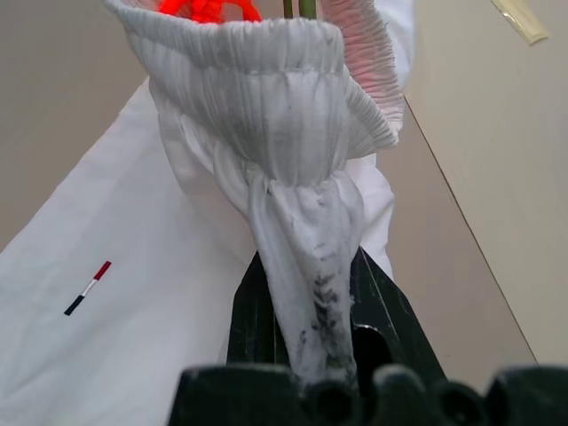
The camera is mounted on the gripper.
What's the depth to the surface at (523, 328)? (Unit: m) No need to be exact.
Somewhere near 0.28 m.
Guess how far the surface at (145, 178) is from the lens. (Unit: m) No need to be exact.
Looks like 0.23 m.
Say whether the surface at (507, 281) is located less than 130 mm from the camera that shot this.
No.
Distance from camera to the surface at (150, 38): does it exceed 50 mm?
Yes.
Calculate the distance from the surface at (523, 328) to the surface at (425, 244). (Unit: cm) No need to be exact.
approx 11 cm
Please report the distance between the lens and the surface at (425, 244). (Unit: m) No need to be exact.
I'd say 0.29 m.
